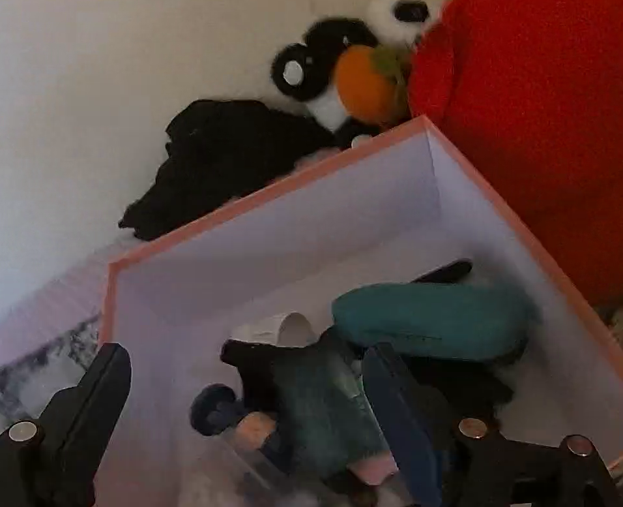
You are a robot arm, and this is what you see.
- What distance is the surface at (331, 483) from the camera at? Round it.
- 10 in
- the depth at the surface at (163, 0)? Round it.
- 20 in
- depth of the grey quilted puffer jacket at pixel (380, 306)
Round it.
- I can't find the grey quilted puffer jacket in this picture.
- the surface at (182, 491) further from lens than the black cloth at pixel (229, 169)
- no
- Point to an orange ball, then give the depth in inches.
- (359, 64), 19 in
